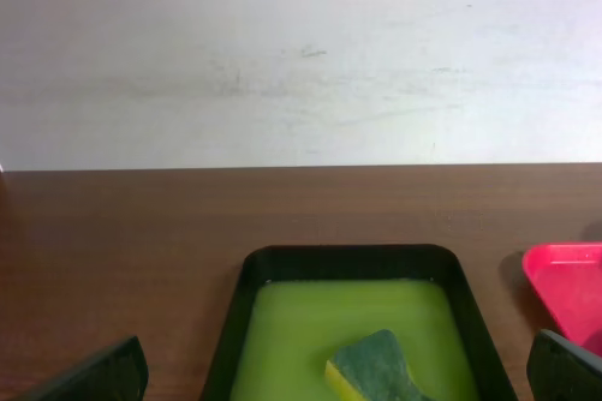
1. How much further along its pointing direction must the tool tip go to reach the level of the red tray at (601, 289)? Tell me briefly.
22.7 centimetres from the fingertips.
2. Before grasping the red tray, does the gripper need to go left?
no
3. what's the in-plane offset to the soft sponge from the tool tip's line
Tell me briefly.
1.8 centimetres to the right and 13.2 centimetres down, roughly.
4. Robot self-check: advance 5 centimetres in gripper direction; still short of the soft sponge?
yes
